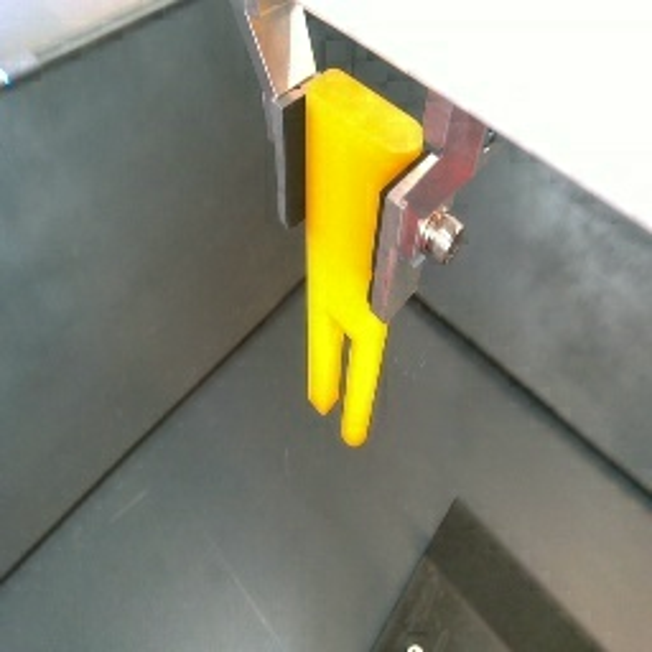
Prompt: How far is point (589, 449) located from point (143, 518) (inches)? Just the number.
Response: 14.3

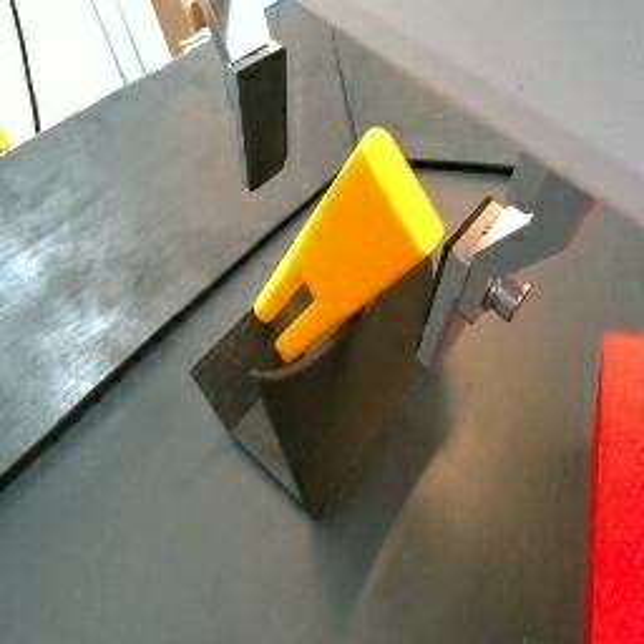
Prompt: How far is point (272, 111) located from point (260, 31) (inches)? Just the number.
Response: 0.9

